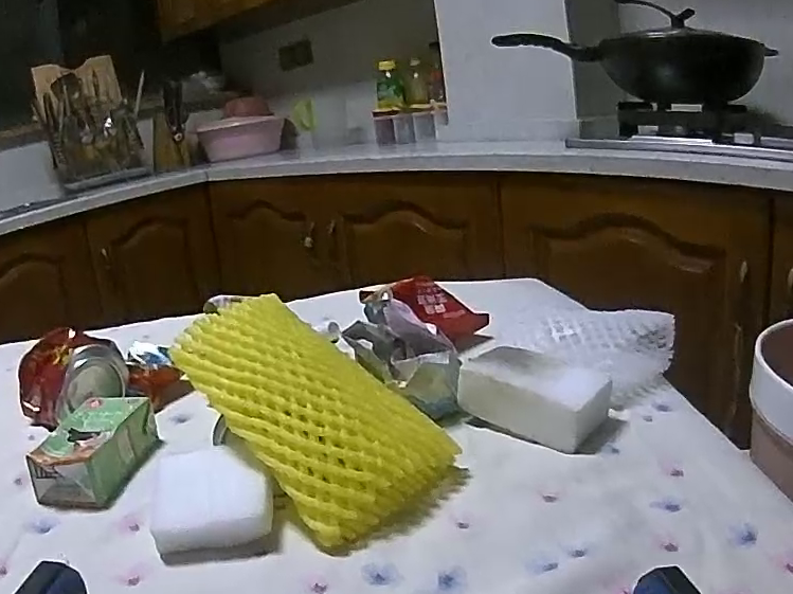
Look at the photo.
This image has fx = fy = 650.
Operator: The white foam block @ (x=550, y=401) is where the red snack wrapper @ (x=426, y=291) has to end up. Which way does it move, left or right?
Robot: right
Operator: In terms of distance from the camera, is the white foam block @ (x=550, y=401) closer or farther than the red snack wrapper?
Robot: closer
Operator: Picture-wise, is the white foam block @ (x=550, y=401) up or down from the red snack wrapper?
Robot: down
